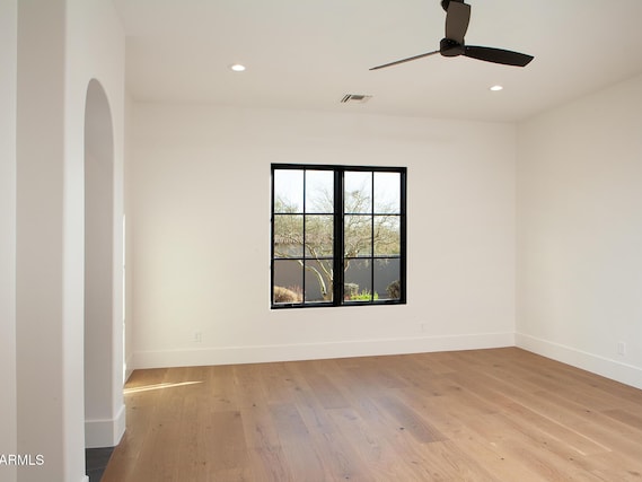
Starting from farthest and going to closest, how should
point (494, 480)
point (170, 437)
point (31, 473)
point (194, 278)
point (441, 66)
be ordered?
point (194, 278) > point (441, 66) > point (170, 437) > point (494, 480) > point (31, 473)

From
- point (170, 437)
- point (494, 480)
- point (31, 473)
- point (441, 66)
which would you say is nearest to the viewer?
point (31, 473)

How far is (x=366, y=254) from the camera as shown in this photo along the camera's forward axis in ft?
17.6

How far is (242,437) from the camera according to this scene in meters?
3.08

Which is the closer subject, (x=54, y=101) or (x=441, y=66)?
(x=54, y=101)

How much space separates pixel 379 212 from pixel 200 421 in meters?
3.05

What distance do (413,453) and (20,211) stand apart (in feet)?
8.21

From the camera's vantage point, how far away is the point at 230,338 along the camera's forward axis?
491 cm

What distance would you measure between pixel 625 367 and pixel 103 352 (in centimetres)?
437

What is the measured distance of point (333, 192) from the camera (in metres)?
5.27

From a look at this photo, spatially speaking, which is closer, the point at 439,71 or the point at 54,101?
the point at 54,101

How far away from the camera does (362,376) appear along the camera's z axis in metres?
4.46

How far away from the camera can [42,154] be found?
1.93m

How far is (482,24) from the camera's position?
2982 millimetres

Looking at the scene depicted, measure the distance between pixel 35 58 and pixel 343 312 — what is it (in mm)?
3897

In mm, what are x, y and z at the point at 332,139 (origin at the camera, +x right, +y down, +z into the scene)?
(128, -1147, 5191)

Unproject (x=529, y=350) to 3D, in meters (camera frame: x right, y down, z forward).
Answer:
(2.46, 1.29, 5.41)

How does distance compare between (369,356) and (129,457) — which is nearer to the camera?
(129,457)

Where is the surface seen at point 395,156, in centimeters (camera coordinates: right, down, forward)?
(87, -99, 536)

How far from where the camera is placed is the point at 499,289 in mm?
5643

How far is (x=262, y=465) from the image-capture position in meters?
2.69

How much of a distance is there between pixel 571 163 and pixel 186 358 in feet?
14.9

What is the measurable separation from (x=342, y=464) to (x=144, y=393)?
2.07 meters
